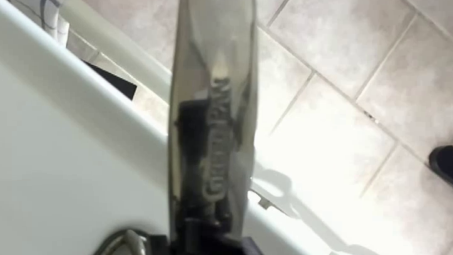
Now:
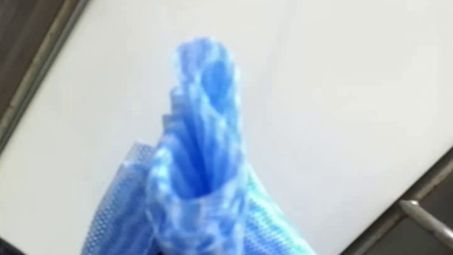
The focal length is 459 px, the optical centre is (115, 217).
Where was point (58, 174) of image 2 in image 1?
out of view
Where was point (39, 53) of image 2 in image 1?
out of view
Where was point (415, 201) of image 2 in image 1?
out of view
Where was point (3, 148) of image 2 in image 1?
out of view
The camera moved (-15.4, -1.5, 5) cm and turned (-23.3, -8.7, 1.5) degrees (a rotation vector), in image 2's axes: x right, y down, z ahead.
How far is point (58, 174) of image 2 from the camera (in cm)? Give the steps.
Match in image 1: out of view, so can't triangulate
Depth ~ 21.7 cm
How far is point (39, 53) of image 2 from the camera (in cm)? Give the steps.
Match in image 1: out of view, so can't triangulate
Depth ~ 19.4 cm
